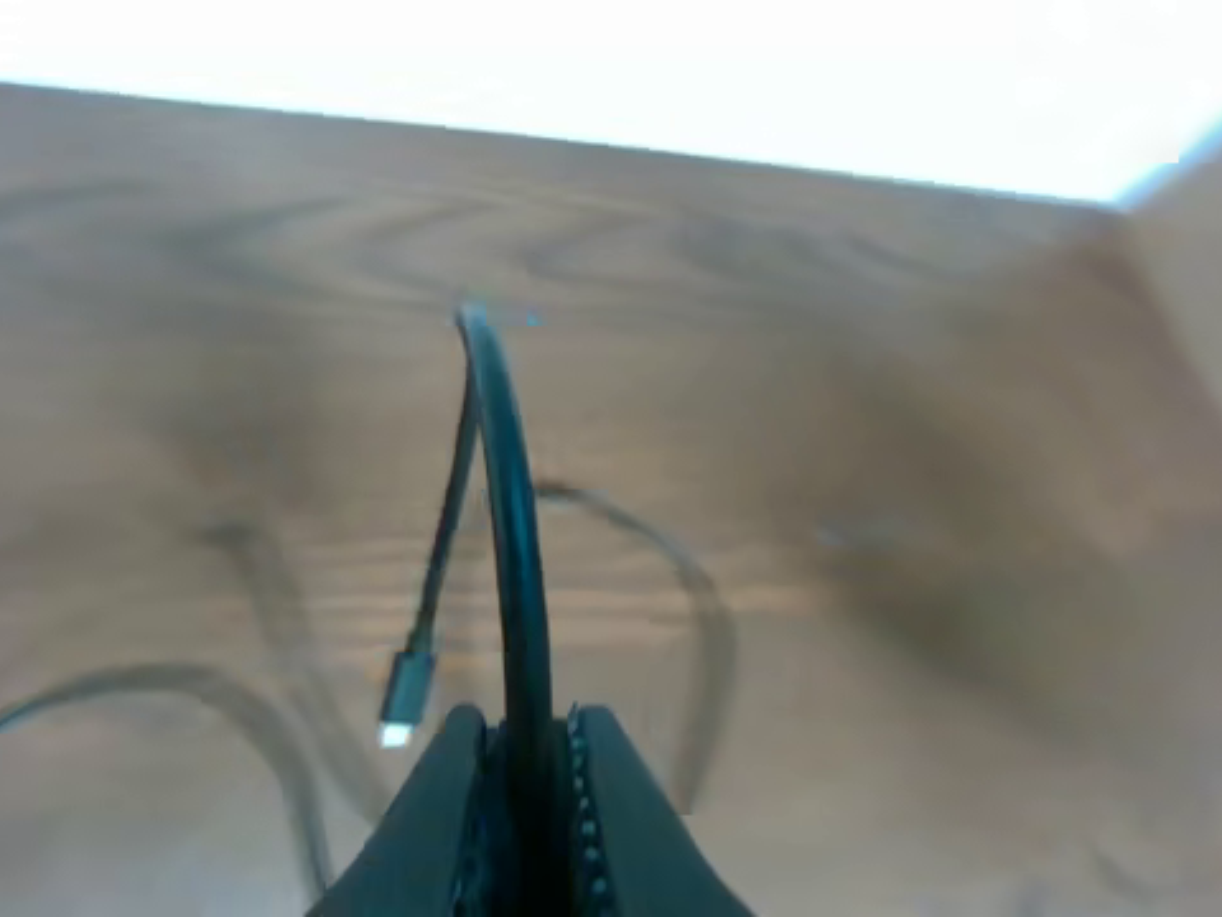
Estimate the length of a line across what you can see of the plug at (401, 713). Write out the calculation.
Physical size ≈ 4.5 cm
Edge pixels: (393, 747), (417, 651)
Size in the image = √((417 − 393)² + (747 − 651)²) = 99 px
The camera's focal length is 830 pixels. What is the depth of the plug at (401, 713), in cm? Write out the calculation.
Depth = focal length × physical size / size in the image = 830 × 4.5 / 99 = 37.7 cm
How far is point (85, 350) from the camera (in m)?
0.398
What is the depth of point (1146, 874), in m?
0.520
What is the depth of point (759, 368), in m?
0.566
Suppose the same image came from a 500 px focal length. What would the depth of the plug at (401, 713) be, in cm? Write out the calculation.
Depth = focal length × physical size / size in the image = 500 × 4.5 / 99 = 22.7 cm
